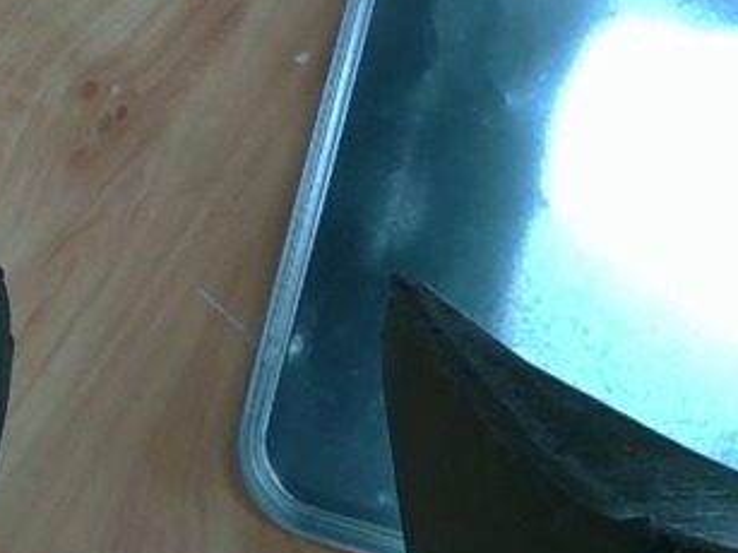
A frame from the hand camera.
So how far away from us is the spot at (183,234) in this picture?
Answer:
27.0 centimeters
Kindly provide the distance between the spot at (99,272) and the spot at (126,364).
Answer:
2.5 centimeters
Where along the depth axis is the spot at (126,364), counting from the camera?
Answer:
26.7 centimeters
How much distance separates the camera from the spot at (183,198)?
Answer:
27.0 centimeters
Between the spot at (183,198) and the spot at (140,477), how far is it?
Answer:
7.2 centimeters
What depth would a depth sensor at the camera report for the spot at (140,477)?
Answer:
26.5 centimeters
